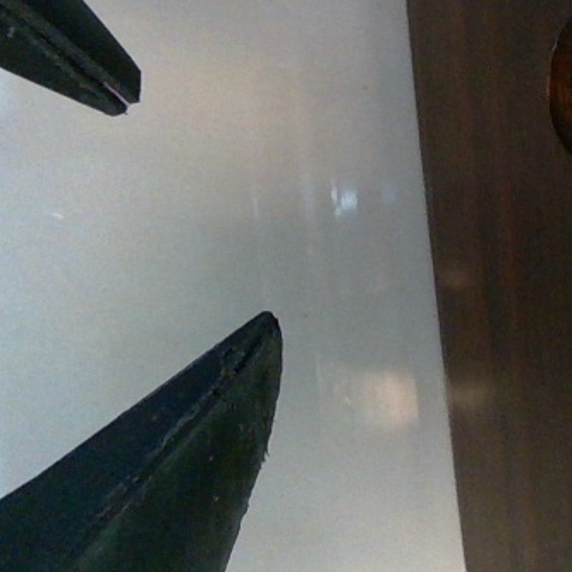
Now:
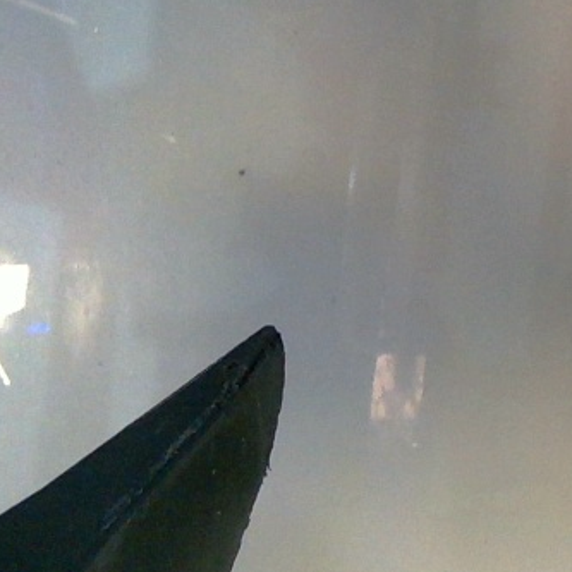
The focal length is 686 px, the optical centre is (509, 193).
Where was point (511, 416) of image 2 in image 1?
[75, 325]
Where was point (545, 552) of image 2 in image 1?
hidden
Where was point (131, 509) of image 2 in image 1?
on the gripper
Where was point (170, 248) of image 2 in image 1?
out of view
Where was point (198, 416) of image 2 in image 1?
on the gripper
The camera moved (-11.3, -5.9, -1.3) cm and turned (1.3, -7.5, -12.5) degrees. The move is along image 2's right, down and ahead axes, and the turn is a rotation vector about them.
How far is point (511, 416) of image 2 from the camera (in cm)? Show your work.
Match in image 1: (75, 325)
Lens distortion: small
Corrected for the turn = (75, 325) rotated by (-1.3, 7.5, 12.5) degrees = (172, 250)
Parallax in x = 172 - 511 = -339 px
Pixels from centre = 172 - 509 = -337 px
Depth = (focal length × move right - pixels from centre × move ahead) / parallax = (686 × (-11.3) - (-337) × (-1.3)) / (-339) = (-7751.8 - 438.1) / (-339) = -8189.9 / (-339) = 24.2 cm
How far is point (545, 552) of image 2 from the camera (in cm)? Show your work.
Match in image 1: hidden, so can't triangulate
Estimated depth ≈ 24.3 cm
